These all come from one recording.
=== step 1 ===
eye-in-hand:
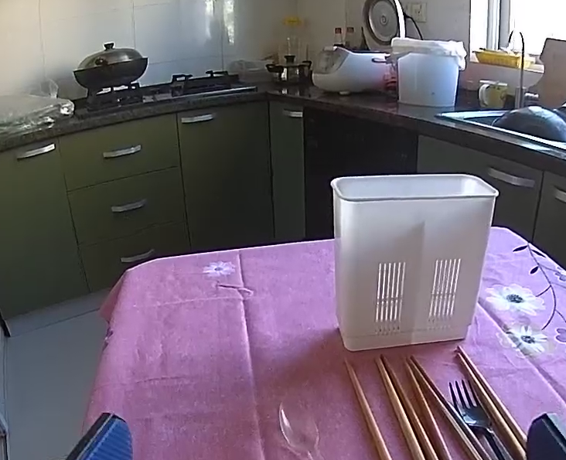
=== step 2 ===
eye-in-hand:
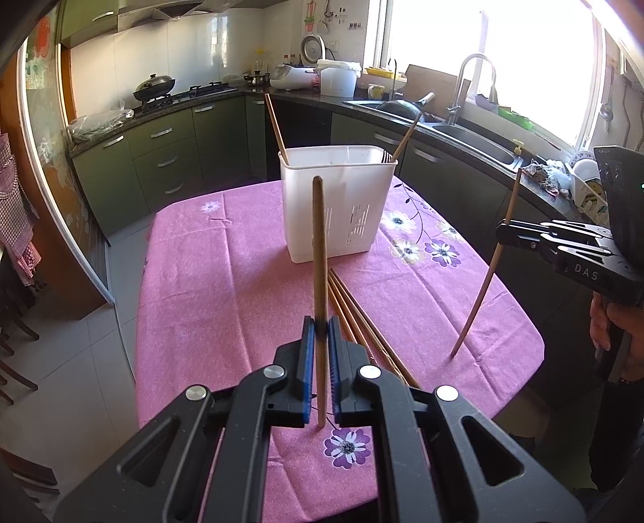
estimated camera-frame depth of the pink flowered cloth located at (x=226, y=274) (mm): 347
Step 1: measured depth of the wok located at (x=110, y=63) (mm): 1743
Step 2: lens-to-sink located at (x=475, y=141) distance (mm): 887
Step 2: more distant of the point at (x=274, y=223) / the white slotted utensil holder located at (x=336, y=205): point at (x=274, y=223)
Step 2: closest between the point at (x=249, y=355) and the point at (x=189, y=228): point at (x=249, y=355)
